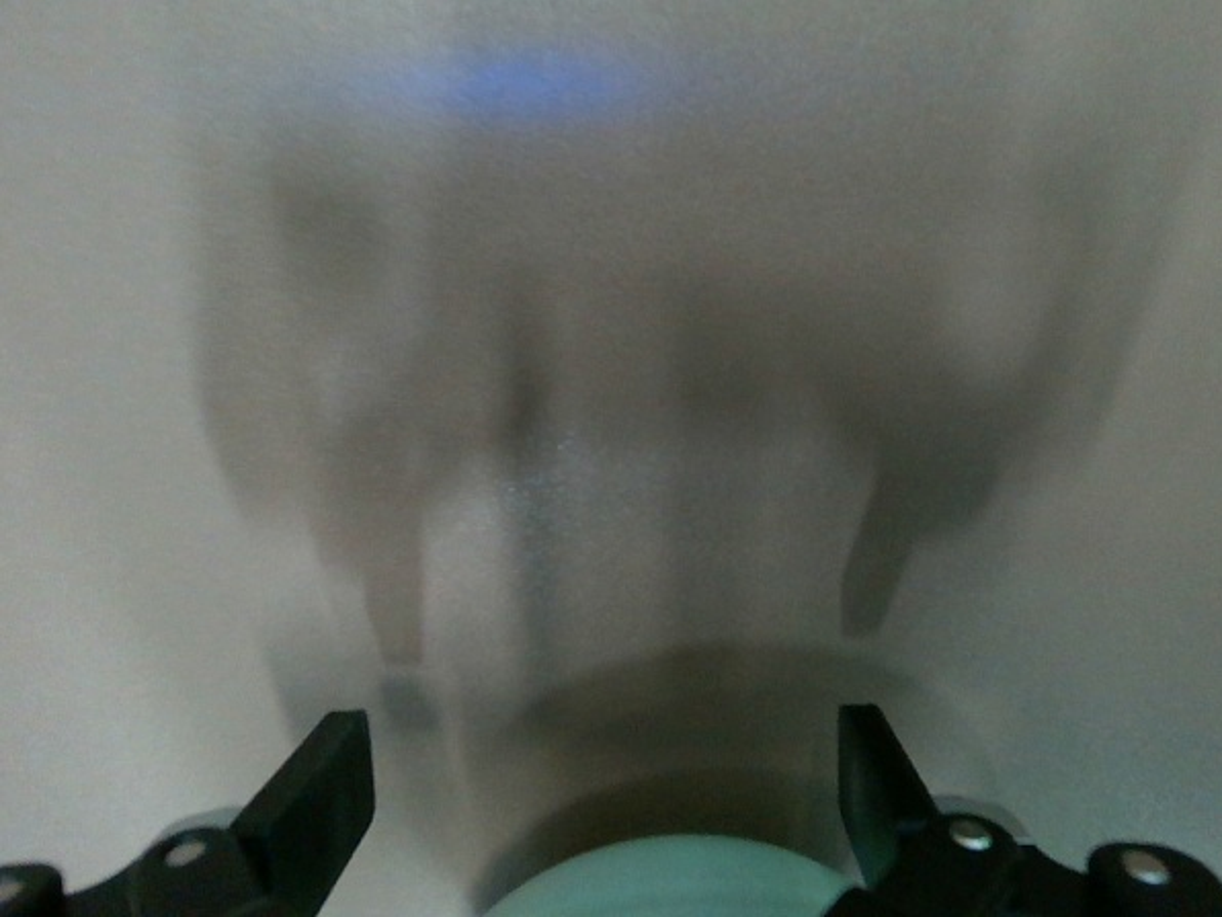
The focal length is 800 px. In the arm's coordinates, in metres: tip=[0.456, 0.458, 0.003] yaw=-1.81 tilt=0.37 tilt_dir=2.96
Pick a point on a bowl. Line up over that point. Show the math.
Bowl: at (677, 881)
Going straight down, the gripper lands at: (609, 691)
Error right in the image: about 0.014 m
Error up in the image: about -0.031 m
Image right, in the arm's axes = (cos(yaw), sin(yaw)) = (cos(-1.81), sin(-1.81)) = (-0.237, -0.972)
Image up, in the arm's axes = (-sin(yaw), cos(yaw)) = (0.972, -0.237)
Move = error right * image right + error up * image up = 0.014 * (-0.237, -0.972) + (-0.031) * (0.972, -0.237) = (-0.033, -0.006) m
New position = tip + move = (0.456, 0.458) + (-0.033, -0.006) = (0.423, 0.452) m
Length of the move = sqrt((-0.033)^2 + (-0.006)^2) = 0.034 m
Lined up before moving (within 0.02 m)? 0.034 >= 0.02, so no
